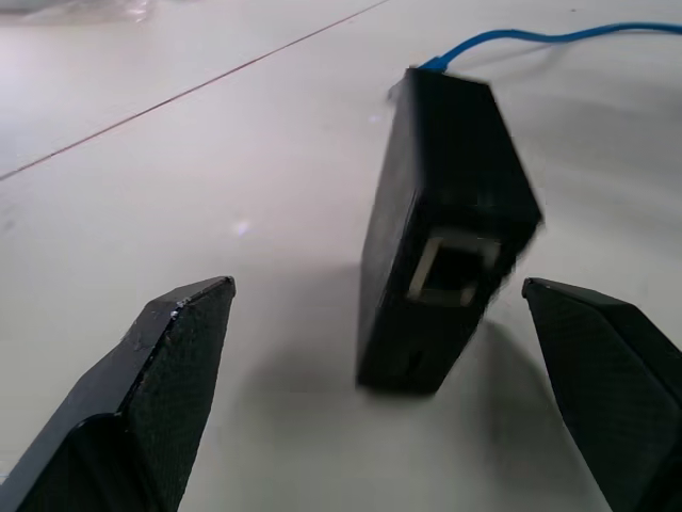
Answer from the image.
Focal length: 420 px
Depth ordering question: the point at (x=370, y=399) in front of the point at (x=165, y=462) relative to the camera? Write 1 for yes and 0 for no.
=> 0
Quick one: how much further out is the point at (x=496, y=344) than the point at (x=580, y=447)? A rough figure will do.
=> 0.03 meters
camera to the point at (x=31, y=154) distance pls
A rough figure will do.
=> 0.18 meters
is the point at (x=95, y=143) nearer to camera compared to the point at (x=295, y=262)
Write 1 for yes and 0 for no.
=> 0
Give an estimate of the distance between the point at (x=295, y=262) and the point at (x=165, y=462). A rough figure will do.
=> 0.07 meters
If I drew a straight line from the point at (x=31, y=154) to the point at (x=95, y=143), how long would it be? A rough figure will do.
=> 0.03 meters
